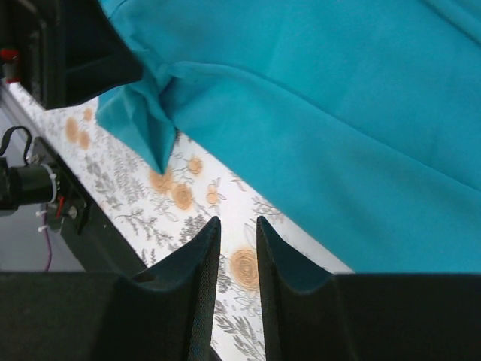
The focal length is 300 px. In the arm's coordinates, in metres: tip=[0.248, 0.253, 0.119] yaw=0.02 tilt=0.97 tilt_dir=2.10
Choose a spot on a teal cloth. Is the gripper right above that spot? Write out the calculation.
Teal cloth: at (341, 105)
Going straight down, the gripper lands at: (315, 201)
Gap right in the picture ≈ 0.019 m
Gap up in the picture ≈ 0.071 m
Picture right, in the arm's axes = (cos(yaw), sin(yaw)) = (cos(0.02), sin(0.02)) = (1.000, 0.020)
Picture up, in the arm's axes = (-sin(yaw), cos(yaw)) = (-0.020, 1.000)
Move = gap right * picture right + gap up * picture up = 0.019 * (1.000, 0.020) + 0.071 * (-0.020, 1.000) = (0.018, 0.071) m
Target = tip + move = (0.248, 0.253) + (0.018, 0.071) = (0.266, 0.324) m
Length of the move = sqrt(0.018^2 + 0.071^2) = 0.073 m
Lined up (within 0.02 m)? 0.073 >= 0.02, so no
